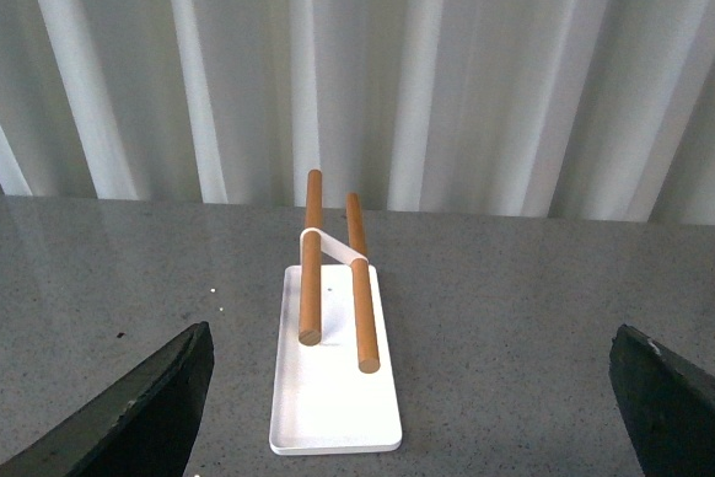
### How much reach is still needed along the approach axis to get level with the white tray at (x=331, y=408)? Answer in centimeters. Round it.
21

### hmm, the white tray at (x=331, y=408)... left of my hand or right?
left

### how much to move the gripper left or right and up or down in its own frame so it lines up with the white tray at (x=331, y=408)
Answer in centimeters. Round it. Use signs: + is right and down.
(-3, 26)

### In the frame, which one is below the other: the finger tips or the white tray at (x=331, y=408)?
the white tray at (x=331, y=408)

